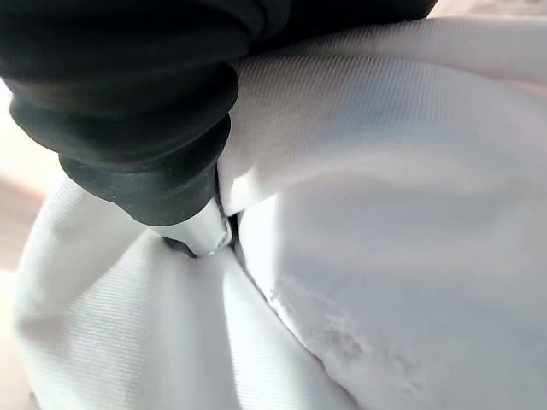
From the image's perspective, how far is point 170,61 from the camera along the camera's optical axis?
5.5cm

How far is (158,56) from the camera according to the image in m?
0.053

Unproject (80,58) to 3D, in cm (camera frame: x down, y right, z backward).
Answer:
(-2.9, -3.3, -4.9)

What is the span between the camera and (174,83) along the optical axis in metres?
0.064

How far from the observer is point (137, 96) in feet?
0.201

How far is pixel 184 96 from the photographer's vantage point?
6.8cm

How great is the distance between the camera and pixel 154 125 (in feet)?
0.223

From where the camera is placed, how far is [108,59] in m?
0.050

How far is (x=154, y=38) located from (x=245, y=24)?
0.064 feet

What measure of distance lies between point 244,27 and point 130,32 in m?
0.024

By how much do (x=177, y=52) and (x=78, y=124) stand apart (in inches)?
1.25

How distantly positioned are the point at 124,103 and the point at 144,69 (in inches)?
0.46

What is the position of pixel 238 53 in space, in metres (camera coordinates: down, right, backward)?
(-0.039, -0.005, -0.064)

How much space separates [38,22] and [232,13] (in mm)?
34

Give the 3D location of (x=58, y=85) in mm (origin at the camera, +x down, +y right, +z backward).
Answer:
(-26, -41, -54)

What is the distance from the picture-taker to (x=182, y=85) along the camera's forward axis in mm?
65

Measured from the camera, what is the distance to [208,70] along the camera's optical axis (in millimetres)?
68
